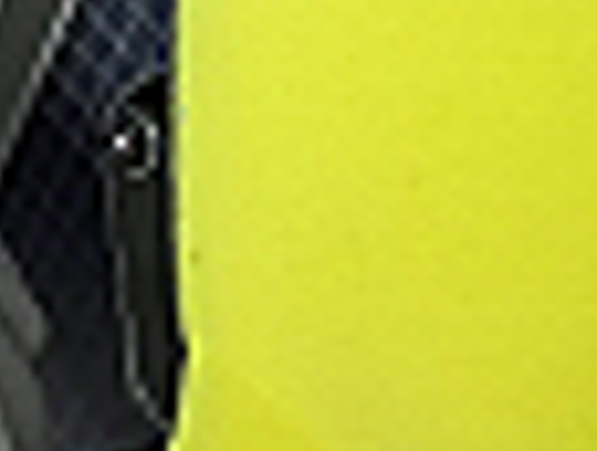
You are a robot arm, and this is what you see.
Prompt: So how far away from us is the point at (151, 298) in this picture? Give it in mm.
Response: 753 millimetres.

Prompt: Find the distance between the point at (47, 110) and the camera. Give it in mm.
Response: 1299 millimetres.

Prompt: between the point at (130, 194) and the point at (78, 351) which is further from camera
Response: The point at (78, 351).

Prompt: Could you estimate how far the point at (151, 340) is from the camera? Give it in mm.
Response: 758 millimetres.

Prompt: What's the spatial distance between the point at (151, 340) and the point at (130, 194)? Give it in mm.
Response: 121 millimetres.

